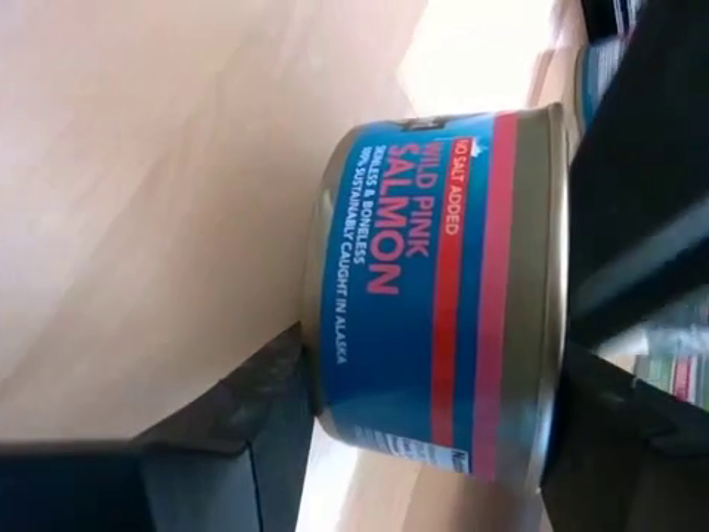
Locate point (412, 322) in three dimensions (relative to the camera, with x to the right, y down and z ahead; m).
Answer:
(0.009, 0.009, 0.077)

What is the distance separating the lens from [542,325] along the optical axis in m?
0.072

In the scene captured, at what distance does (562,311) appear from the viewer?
7.3cm

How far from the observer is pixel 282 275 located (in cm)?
10.3

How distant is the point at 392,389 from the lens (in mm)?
81

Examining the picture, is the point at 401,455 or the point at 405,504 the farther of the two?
the point at 405,504

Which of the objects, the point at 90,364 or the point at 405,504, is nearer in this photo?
the point at 90,364

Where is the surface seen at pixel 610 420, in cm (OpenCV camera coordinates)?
(3.4, 2.0, 6.3)

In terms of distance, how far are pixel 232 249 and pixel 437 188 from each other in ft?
0.127

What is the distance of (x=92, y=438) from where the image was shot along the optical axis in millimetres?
68

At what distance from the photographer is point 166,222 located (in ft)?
0.261

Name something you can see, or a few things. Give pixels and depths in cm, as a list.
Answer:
- blue-and-red salmon can (432,281): 7.7 cm
- lid (553,296): 7.2 cm

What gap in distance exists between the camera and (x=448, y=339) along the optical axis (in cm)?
7.6

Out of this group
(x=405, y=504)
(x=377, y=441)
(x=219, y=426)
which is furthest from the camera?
(x=405, y=504)

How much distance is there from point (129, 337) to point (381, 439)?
47 millimetres

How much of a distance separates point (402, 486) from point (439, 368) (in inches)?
3.28

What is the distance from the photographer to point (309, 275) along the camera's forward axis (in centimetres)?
8.5
